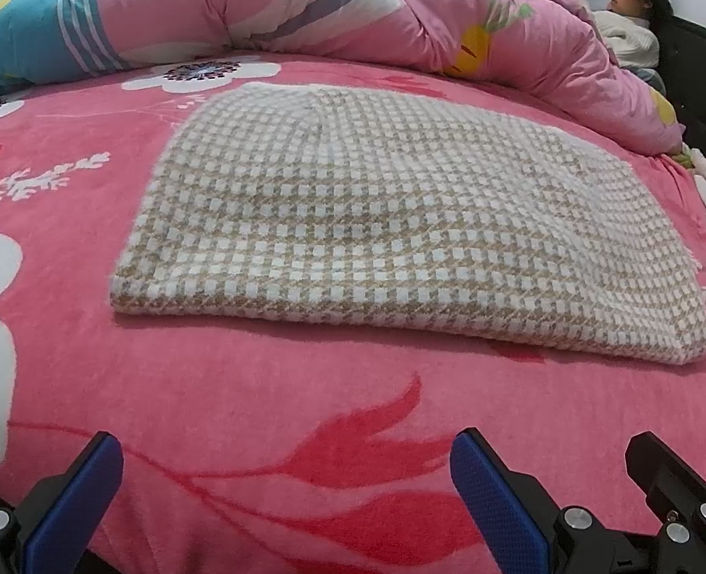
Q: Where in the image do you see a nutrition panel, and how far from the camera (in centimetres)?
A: No nutrition panel in view, so I can't say.
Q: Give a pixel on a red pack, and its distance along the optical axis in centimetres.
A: I don't see any red pack in this image.
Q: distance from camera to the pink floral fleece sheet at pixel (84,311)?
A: The photo places the pink floral fleece sheet at pixel (84,311) at a depth of 20.1 centimetres.
